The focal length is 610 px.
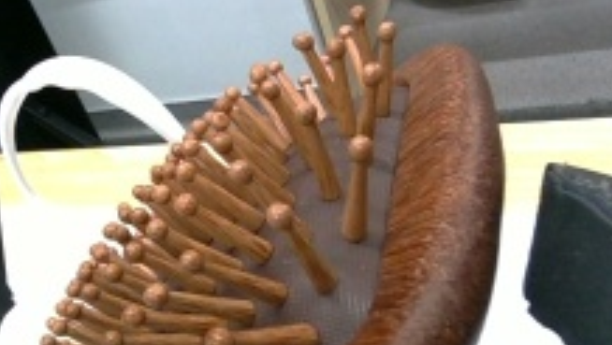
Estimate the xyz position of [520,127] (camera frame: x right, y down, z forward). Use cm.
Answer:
(12.0, -2.6, 37.0)

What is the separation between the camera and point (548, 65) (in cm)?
145.5

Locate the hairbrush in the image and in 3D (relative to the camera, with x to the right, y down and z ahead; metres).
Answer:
(377, 309), at (0.008, 0.016, 0.073)

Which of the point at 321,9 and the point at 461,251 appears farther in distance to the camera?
the point at 321,9

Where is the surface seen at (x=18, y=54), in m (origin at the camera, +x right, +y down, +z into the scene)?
(-0.674, -0.277, 1.341)

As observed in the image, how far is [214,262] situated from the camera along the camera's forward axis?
0.257 ft

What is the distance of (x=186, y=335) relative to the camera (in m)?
0.077

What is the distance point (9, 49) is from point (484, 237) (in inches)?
58.08

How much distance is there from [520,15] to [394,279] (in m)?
1.719

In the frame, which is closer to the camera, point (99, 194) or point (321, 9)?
point (99, 194)

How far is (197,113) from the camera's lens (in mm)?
1620

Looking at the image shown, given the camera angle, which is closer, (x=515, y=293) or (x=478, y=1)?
(x=515, y=293)

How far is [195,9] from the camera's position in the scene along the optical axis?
4.735 feet

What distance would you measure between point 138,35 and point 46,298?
4.277ft

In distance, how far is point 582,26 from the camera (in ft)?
5.053

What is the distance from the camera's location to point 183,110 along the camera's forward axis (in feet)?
5.371

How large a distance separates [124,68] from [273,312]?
164.8 cm

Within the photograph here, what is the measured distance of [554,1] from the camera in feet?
5.454
